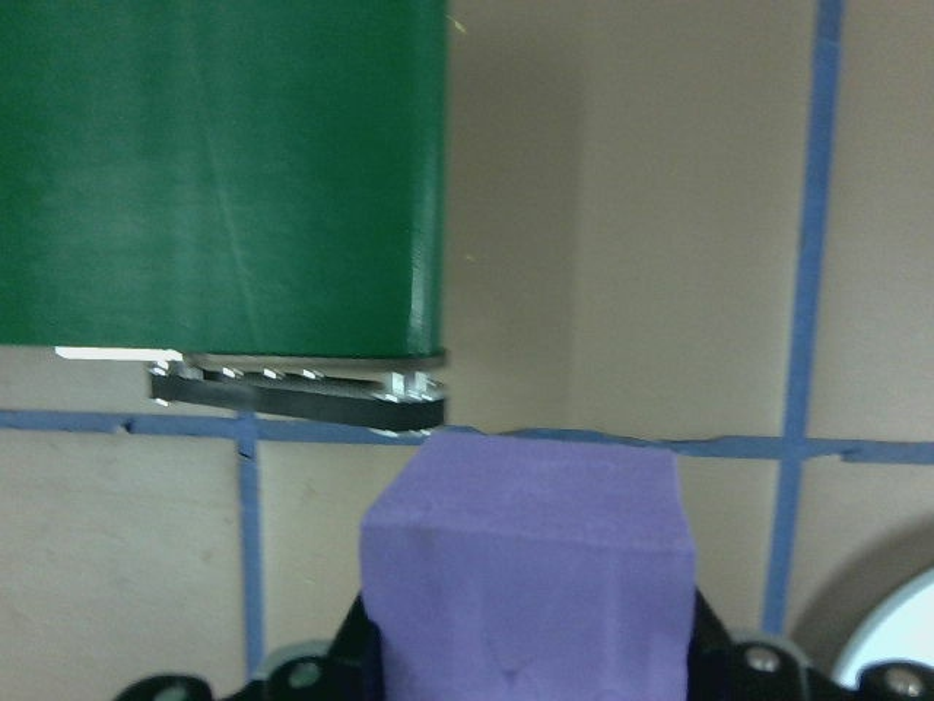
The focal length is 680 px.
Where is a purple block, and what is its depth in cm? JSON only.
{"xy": [527, 562], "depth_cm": 11.9}
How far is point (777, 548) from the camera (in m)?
0.296
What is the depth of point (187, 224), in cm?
22.2
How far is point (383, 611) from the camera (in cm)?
12.4
